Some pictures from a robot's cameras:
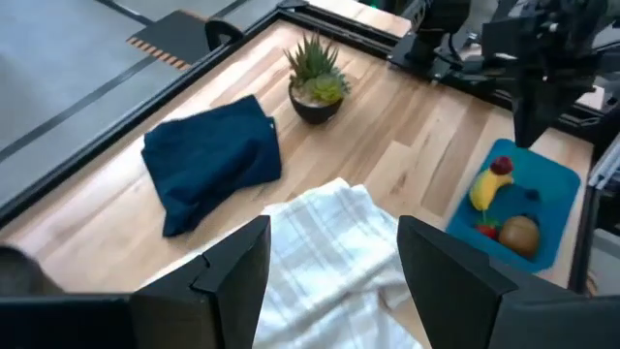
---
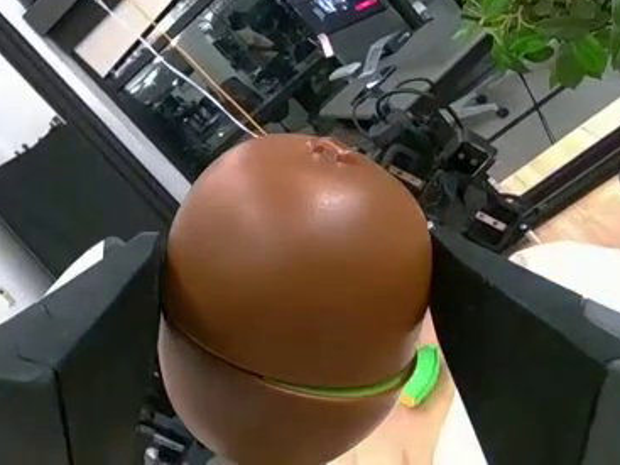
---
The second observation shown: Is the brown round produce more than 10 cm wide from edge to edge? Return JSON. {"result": false}
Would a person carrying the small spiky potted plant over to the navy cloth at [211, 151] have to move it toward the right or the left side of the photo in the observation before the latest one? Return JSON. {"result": "left"}
